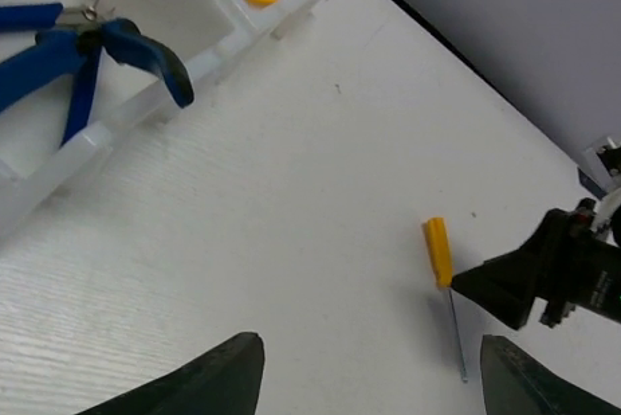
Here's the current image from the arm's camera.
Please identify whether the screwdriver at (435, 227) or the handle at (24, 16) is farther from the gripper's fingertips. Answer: screwdriver
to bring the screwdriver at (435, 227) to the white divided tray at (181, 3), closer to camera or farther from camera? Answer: closer
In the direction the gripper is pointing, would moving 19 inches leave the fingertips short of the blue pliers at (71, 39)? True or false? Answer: False.
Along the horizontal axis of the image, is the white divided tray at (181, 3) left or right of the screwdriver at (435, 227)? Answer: left
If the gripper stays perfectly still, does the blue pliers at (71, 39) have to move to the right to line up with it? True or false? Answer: True.
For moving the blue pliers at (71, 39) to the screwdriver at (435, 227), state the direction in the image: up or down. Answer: down
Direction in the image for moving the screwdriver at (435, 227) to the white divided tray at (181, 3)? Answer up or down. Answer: up
